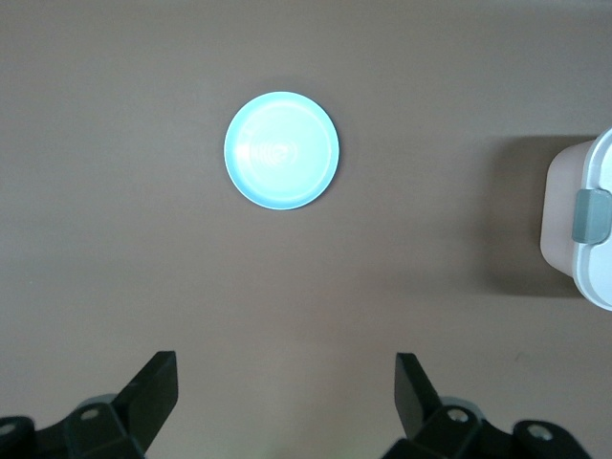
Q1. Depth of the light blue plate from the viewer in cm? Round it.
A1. Roughly 60 cm

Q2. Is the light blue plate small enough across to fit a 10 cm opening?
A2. Nope

